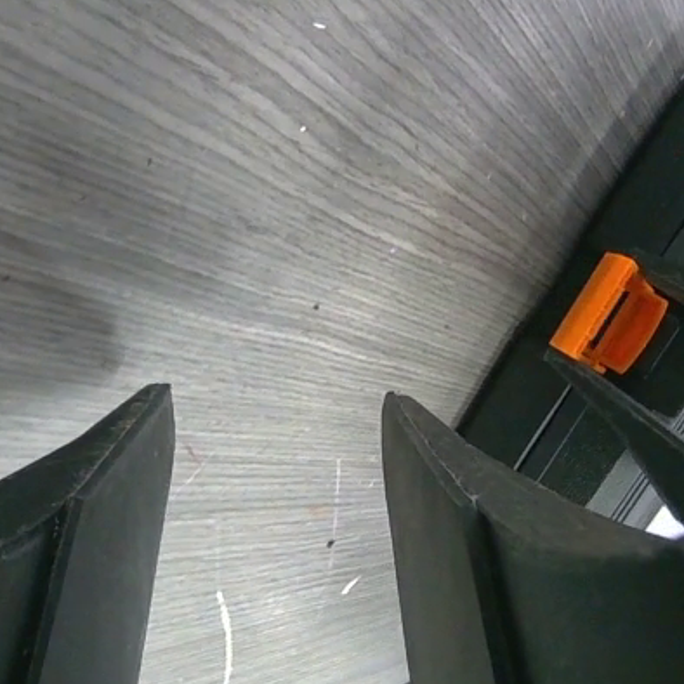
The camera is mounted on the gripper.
the orange latch L-R distance from jaws: right by 11.5 cm
fingertips to the orange latch along approach axis: 6.8 cm
